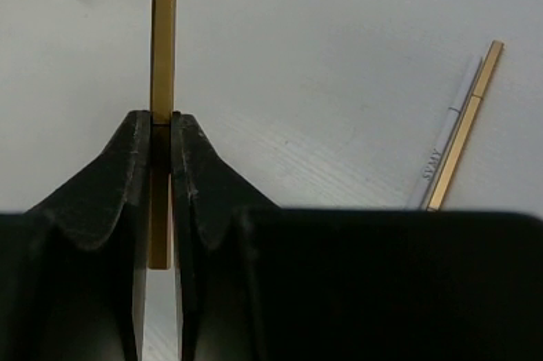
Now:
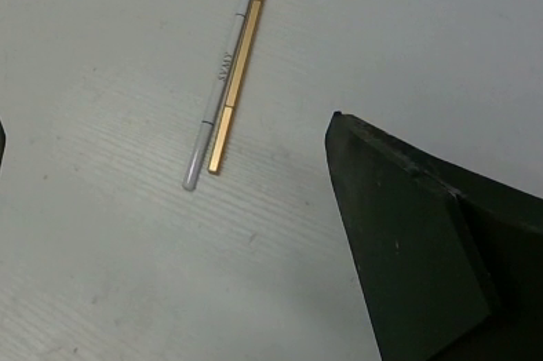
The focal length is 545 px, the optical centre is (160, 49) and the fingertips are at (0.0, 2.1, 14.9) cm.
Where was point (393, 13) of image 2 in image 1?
out of view
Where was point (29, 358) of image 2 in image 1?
out of view
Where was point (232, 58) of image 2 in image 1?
[440, 156]
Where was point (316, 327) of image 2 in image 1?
out of view
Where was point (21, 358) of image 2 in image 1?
out of view
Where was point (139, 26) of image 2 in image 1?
[338, 105]
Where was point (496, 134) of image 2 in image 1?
out of view
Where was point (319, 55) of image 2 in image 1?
out of view
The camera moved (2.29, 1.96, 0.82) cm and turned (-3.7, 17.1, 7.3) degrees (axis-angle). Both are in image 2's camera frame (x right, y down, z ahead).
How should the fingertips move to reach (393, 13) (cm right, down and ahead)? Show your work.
In image 1: out of view, so can't triangulate
Depth ≈ 33.1 cm
Right of the camera = (x - centre x) × depth / focal length = (393 - 160) × 33.1 / 545 = 14.2 cm
Down from the camera = (y - centre y) × depth / focal length = (13 - 49) × 33.1 / 545 = -2.2 cm
Offset = (right, down, depth) - fingertips = (14.2, -2.2, 33.1) - (0.0, 2.1, 14.9) = (14.2, -4.3, 18.2) cm
Between the fingers? no
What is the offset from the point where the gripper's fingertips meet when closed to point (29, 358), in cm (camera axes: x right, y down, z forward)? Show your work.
In image 1: out of view, so can't triangulate
Depth ≈ 29.1 cm
Right of the camera ≈ -7.1 cm
Down from the camera ≈ 16.8 cm
Offset = (right, down, depth) - fingertips = (-7.1, 16.8, 29.1) - (0.0, 2.1, 14.9) = (-7.1, 14.7, 14.2) cm
Between the fingers? no
